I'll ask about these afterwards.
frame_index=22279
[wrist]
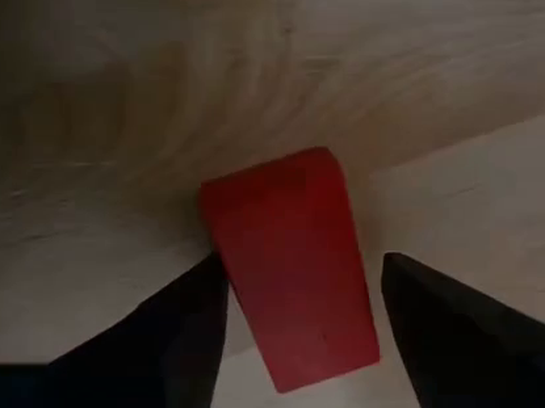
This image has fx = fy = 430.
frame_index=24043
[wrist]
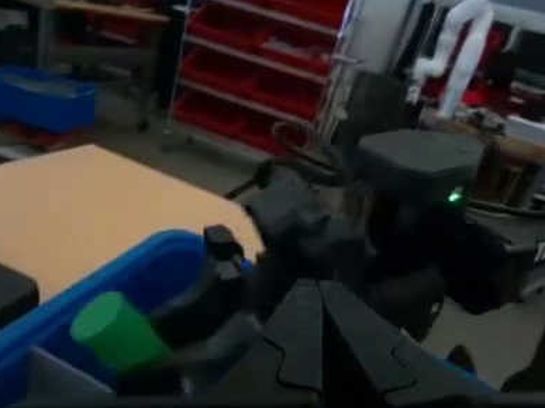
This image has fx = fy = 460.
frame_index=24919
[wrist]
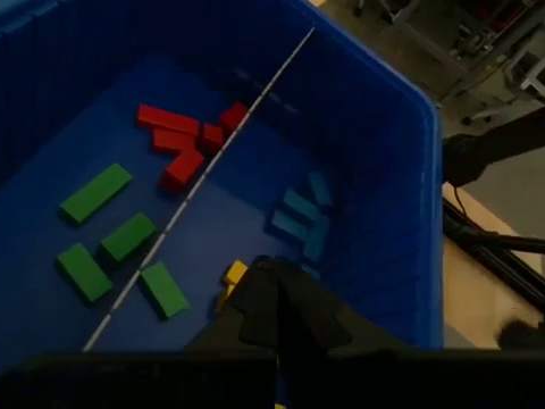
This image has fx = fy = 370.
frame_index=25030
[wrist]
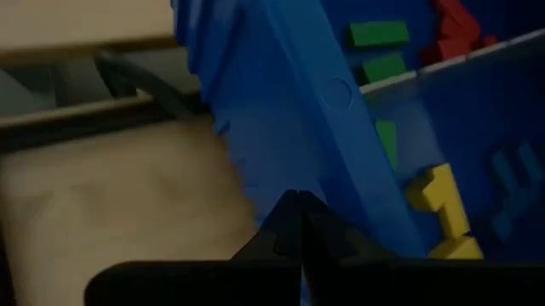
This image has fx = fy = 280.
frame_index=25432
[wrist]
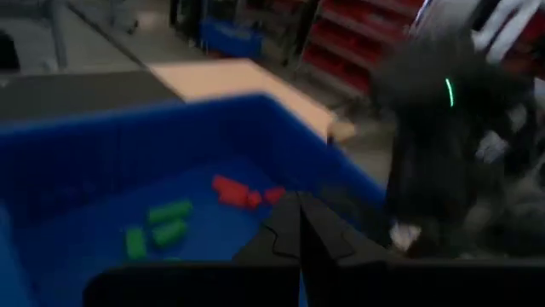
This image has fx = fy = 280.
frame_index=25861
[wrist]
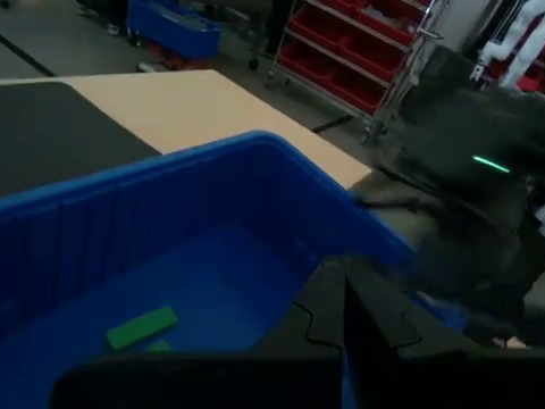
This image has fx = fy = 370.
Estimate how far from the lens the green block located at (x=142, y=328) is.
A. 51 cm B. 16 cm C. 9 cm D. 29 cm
A
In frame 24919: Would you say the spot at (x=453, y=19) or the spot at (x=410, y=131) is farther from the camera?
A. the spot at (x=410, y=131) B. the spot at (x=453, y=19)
B
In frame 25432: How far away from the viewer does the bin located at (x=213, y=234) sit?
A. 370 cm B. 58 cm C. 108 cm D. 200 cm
B
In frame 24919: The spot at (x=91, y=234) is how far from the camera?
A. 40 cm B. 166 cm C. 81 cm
A
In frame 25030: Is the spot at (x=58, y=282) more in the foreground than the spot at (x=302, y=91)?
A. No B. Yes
A
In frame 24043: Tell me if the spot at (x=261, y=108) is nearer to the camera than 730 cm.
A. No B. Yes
B
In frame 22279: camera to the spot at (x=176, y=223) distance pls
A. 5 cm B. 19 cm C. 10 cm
C
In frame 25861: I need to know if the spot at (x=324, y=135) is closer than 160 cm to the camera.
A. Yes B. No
B
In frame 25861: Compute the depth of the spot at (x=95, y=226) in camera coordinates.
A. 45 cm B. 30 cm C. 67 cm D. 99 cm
A
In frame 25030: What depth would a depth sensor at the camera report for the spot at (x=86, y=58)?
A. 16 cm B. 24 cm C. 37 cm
B
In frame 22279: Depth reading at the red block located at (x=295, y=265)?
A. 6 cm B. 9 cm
B
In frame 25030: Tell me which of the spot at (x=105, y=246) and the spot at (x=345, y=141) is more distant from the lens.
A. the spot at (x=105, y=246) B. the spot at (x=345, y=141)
A
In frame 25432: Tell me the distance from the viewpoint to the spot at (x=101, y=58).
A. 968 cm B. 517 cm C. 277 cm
C
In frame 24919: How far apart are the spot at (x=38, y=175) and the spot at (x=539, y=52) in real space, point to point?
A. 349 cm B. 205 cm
A
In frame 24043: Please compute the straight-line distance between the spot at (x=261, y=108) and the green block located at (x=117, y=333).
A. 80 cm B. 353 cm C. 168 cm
B
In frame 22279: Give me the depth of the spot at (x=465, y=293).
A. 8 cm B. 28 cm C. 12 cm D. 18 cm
A
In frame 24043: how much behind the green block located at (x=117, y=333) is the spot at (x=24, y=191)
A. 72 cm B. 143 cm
A
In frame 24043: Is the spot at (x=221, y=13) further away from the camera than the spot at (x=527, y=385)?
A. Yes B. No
A
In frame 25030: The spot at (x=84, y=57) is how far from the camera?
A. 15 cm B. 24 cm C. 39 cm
B
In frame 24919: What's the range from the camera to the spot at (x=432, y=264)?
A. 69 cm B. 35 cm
B
